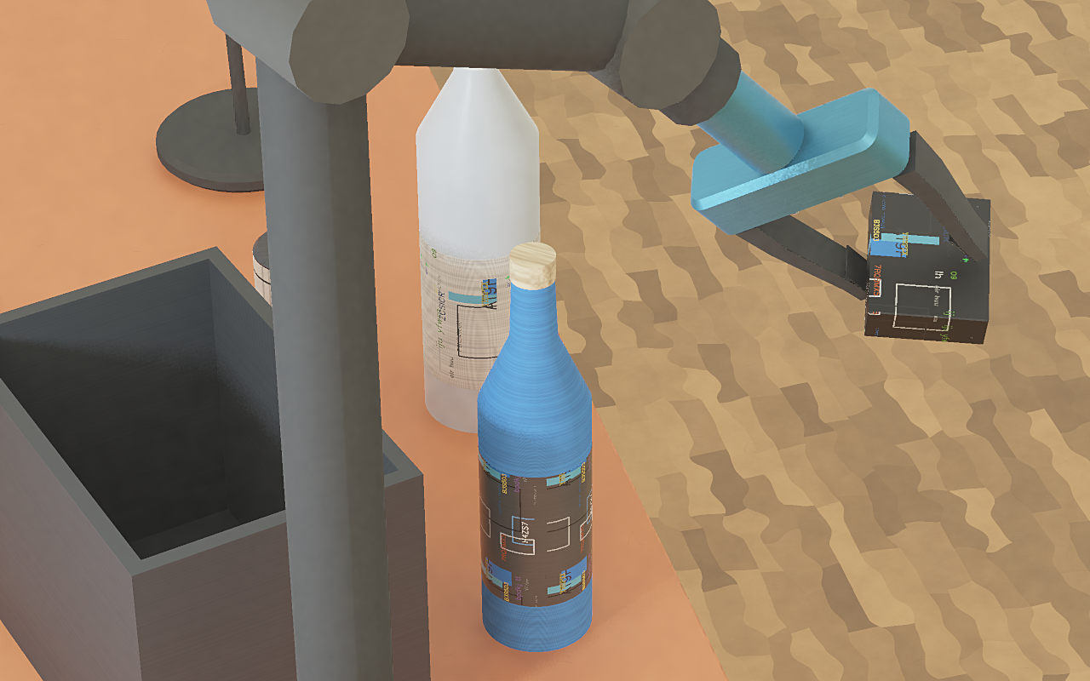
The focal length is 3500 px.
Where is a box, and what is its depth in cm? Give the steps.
Pixel: (922, 275)
Opposite edges: (923, 340), (932, 213)
Size in pixels = √((932 − 923)² + (340 − 213)²) = 127 px
Real size ≈ 8.1 cm
Depth = focal length × real size / size in pixels = 3500 × 8.1 / 127 = 223.2 cm
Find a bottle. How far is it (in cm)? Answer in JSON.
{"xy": [471, 232], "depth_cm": 249.5}
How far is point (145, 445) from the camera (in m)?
2.451
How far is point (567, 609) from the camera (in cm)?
237.9
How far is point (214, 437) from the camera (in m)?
2.479
